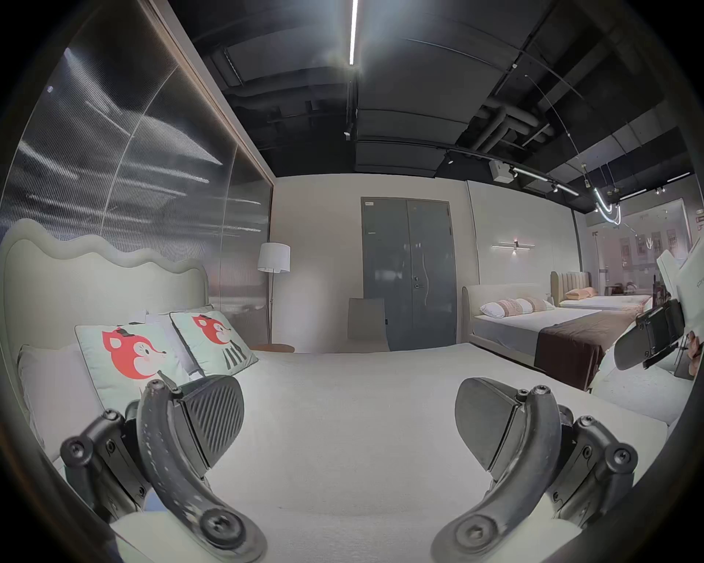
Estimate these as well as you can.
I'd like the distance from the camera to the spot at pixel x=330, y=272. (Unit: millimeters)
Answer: It's 2894 mm away.
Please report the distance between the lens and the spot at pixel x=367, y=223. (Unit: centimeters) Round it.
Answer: Roughly 297 cm.
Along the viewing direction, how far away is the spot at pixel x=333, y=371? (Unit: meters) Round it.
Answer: Approximately 1.01 m.
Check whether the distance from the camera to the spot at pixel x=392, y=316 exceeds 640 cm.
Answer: No
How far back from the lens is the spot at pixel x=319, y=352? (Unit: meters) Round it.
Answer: The depth is 2.79 m.
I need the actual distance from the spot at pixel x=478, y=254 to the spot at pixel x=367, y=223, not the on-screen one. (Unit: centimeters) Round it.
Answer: Roughly 187 cm in a straight line.
